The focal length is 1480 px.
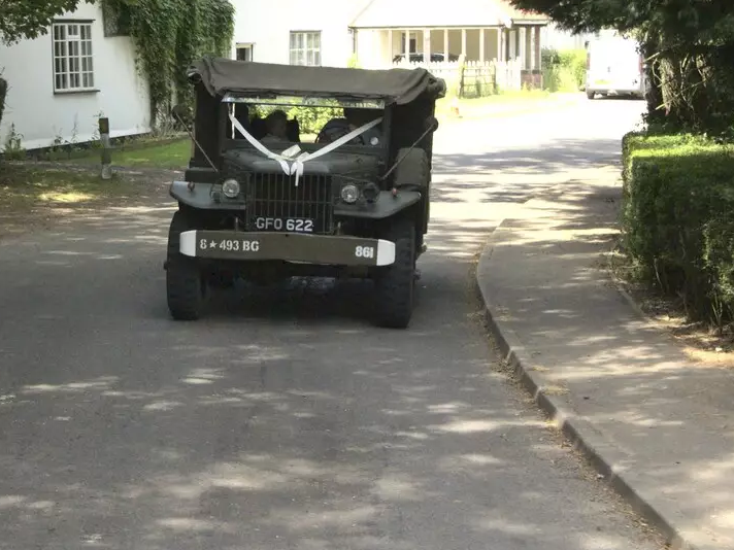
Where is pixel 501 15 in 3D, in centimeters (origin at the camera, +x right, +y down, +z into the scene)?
(572, -1108, 6345)

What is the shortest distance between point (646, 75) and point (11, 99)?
501 inches

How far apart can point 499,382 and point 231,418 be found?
226 cm

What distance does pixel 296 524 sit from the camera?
22.4 ft

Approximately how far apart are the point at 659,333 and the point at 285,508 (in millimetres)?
5338

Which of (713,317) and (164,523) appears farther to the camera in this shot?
(713,317)

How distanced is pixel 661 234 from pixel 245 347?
144 inches

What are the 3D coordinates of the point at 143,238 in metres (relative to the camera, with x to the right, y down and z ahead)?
(-2.73, -0.44, 17.93)

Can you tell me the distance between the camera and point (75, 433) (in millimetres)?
8428

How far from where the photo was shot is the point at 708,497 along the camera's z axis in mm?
7173

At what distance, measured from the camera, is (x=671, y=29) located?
12.1m

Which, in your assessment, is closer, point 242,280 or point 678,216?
point 678,216

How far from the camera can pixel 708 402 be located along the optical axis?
30.2ft

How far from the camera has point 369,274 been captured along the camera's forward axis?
12.6m

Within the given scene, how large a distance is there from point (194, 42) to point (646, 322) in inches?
968

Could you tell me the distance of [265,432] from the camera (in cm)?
863

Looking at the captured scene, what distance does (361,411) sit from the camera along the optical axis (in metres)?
9.26

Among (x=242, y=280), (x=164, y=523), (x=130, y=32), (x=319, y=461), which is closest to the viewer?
(x=164, y=523)

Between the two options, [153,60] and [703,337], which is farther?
[153,60]

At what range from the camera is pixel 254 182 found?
40.4 ft

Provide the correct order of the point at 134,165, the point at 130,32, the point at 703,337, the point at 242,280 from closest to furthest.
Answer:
the point at 703,337, the point at 242,280, the point at 134,165, the point at 130,32

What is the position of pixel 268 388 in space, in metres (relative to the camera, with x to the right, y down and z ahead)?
(-0.66, 0.76, 9.85)

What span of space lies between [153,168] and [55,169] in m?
1.95
